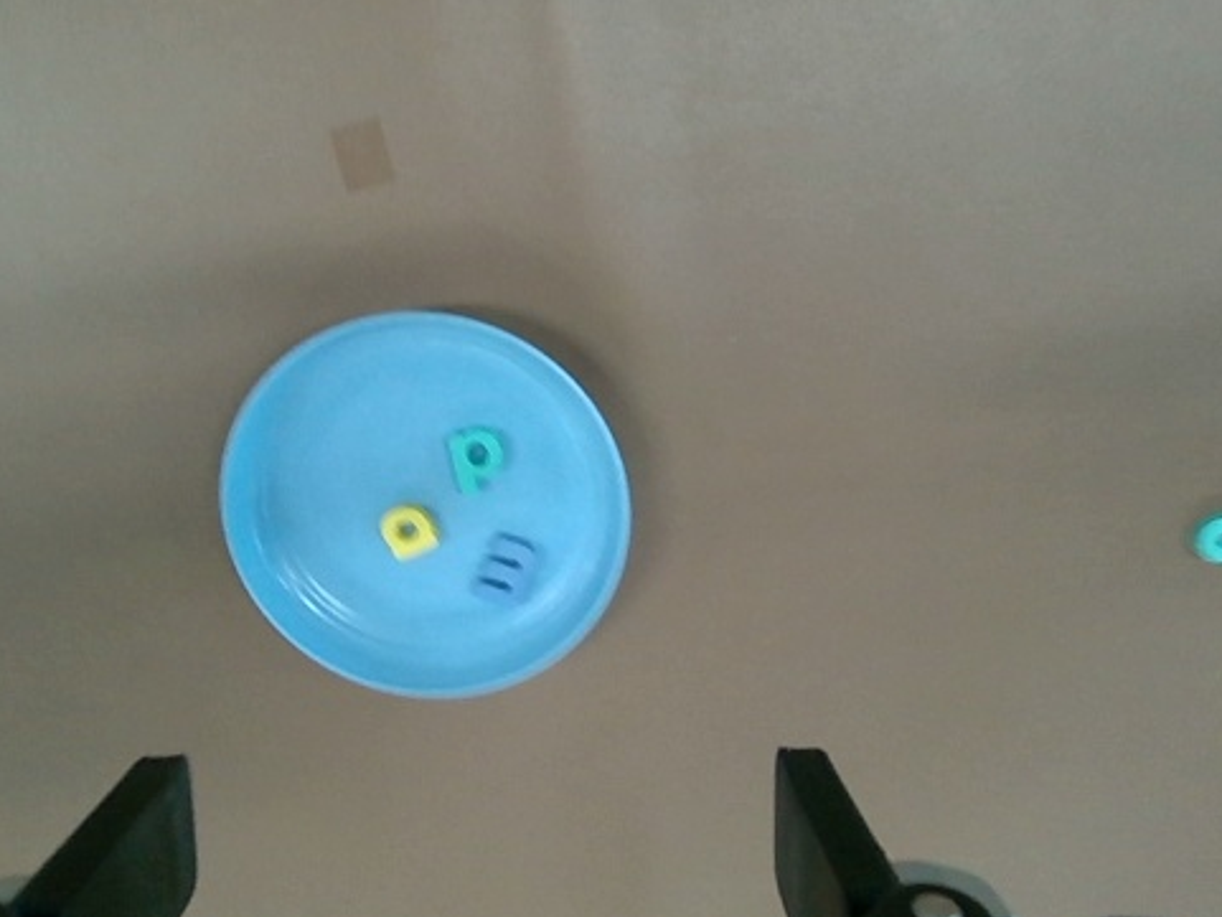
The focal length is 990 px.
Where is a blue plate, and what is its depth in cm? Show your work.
Position in the image: (433, 417)
Edges: (222, 504), (628, 504)
Span in the image = 628 - 222 = 406 px
True span ~ 19.8 cm
Distance from the camera = focal length * true span / span in the image = 990 * 19.8 / 406 = 48.3 cm
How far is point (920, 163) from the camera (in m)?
0.447
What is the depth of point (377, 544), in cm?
50.2
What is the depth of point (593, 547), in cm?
49.1
